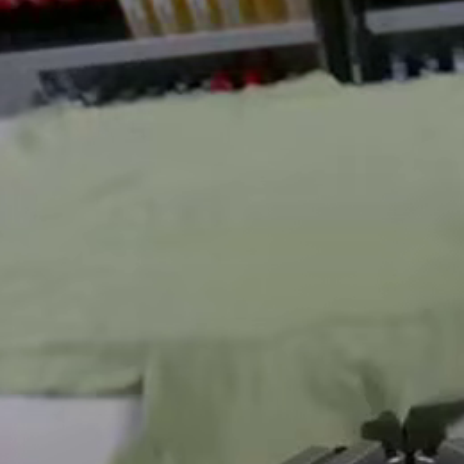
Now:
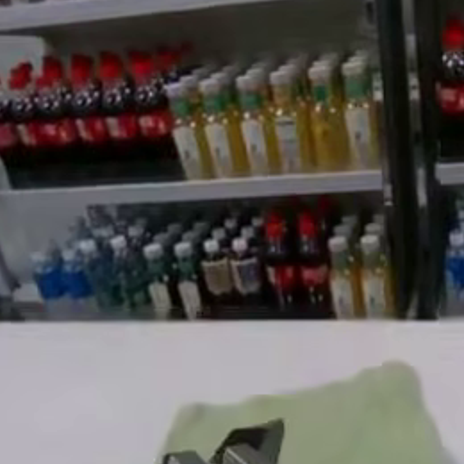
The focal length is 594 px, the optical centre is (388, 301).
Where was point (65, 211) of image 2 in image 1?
[20, 81]
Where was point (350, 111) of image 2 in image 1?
out of view
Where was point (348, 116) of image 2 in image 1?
out of view
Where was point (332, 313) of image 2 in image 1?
hidden
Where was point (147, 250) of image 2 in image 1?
hidden
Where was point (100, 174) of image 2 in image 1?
[51, 37]
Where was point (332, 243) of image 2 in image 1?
hidden
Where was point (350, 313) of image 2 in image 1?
hidden
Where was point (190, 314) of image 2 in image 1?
hidden
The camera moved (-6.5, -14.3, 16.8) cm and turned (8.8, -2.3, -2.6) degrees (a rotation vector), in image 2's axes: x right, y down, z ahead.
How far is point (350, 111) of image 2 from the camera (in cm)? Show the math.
Same point in image 1: out of view, so can't triangulate
Estimated depth: about 113.5 cm
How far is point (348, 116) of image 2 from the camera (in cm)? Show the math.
Same point in image 1: out of view, so can't triangulate
Estimated depth: about 113.8 cm
